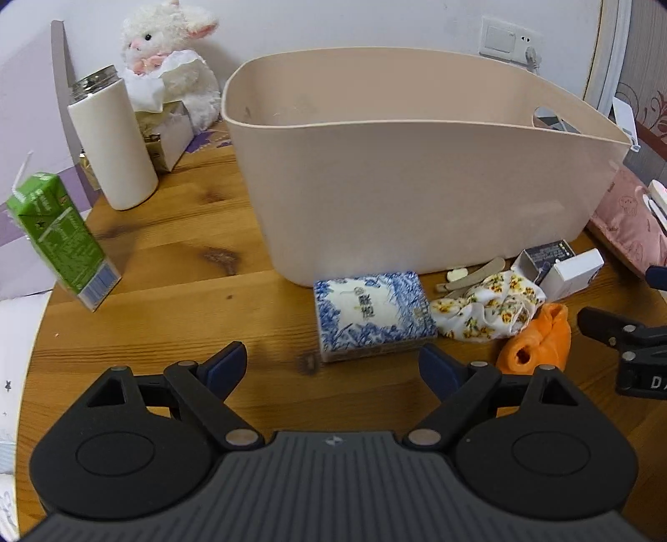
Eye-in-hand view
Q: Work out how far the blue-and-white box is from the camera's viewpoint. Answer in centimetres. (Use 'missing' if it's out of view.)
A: ~16.4 centimetres
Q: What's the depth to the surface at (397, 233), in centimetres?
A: ~16.3 centimetres
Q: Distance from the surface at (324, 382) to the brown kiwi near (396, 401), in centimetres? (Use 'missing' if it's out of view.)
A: missing
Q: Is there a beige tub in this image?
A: Yep
